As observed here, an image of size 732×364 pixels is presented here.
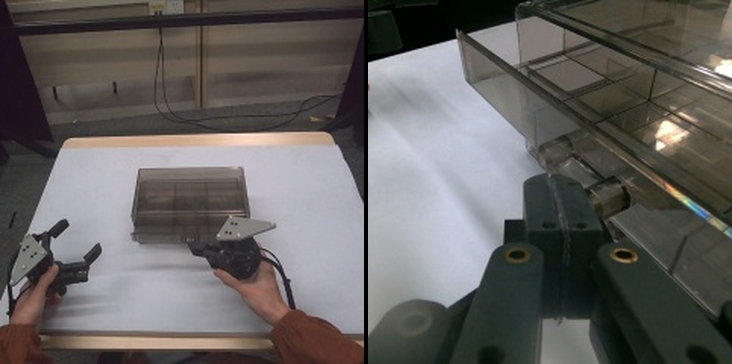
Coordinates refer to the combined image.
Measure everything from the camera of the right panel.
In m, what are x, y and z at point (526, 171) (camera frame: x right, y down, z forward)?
(-0.018, -0.007, 0.239)

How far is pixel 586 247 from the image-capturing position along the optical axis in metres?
0.08

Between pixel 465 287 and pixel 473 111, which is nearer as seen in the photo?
pixel 465 287

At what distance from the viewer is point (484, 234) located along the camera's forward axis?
0.653 ft

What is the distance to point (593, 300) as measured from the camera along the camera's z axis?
76mm

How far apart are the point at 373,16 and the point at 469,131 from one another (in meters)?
0.11

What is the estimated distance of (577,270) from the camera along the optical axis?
77 mm

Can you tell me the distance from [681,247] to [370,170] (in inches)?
9.37

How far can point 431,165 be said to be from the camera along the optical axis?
247 millimetres

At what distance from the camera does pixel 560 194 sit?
92 mm

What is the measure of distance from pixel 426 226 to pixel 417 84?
20.8cm

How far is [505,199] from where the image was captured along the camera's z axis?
0.22 meters

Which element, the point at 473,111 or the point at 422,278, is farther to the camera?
the point at 473,111

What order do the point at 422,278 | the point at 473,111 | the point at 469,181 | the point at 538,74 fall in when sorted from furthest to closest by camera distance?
1. the point at 473,111
2. the point at 469,181
3. the point at 538,74
4. the point at 422,278

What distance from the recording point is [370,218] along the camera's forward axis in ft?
0.69

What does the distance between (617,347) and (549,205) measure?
3.7 centimetres

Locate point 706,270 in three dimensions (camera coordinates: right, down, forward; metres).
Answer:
(0.036, 0.021, 0.080)
